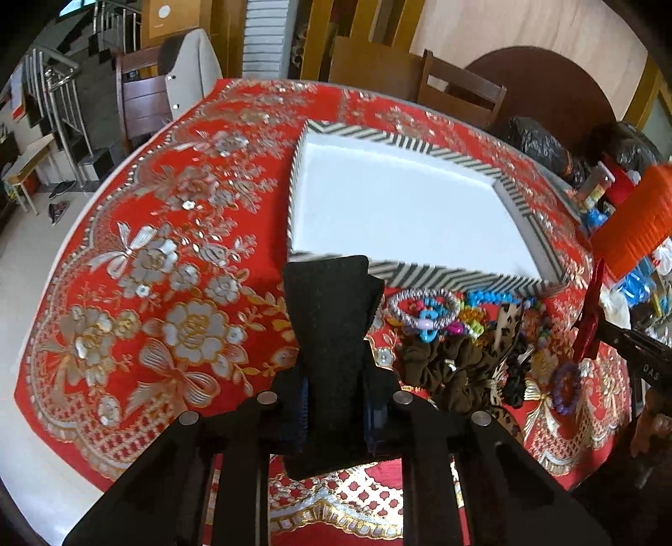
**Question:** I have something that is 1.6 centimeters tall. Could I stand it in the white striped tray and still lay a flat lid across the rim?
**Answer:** Yes

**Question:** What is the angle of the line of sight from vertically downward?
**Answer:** 35°

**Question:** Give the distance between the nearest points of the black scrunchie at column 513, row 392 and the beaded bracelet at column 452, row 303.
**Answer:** 5.6 centimeters

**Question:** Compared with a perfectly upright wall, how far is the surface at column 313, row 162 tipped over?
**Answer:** 87°

